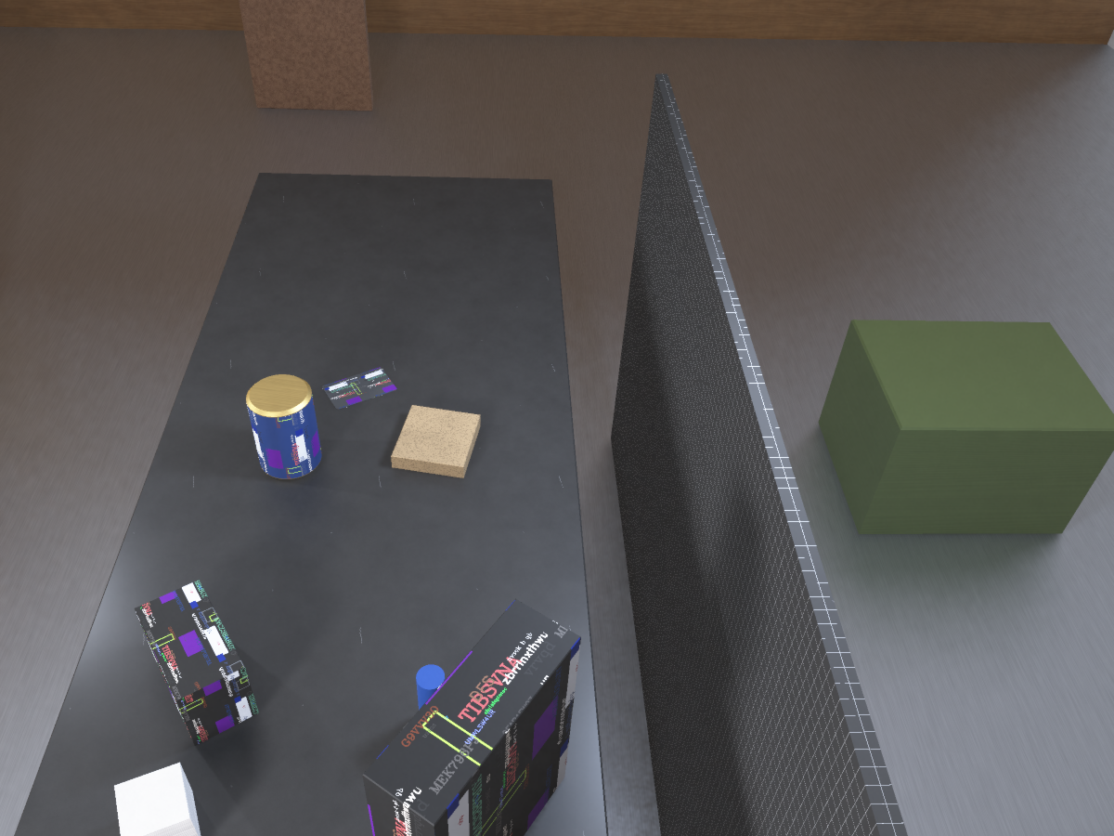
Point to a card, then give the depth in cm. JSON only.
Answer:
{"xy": [358, 388], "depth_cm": 128.5}

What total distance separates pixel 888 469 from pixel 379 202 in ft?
3.58

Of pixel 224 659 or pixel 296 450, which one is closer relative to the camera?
pixel 224 659

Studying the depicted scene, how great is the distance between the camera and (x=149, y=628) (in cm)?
90.0

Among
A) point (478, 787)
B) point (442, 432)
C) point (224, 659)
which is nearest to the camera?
point (478, 787)

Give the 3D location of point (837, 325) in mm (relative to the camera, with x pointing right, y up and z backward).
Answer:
(750, 247, -2562)

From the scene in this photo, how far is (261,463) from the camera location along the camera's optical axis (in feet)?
3.79

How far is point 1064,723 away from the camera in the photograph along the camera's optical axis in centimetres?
171.3

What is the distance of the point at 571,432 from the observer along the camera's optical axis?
124.5 cm

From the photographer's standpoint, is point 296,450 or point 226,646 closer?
point 226,646

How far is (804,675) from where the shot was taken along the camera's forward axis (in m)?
0.84

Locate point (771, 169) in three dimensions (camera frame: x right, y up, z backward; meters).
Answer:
(0.715, 0.826, -3.188)

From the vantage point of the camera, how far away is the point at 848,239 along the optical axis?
288.8 centimetres

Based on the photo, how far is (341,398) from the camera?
1269 millimetres

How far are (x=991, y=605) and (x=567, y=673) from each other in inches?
56.54

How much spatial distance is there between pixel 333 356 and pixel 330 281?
0.18m

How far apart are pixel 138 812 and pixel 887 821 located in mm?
597

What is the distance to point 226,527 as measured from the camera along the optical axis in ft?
3.61
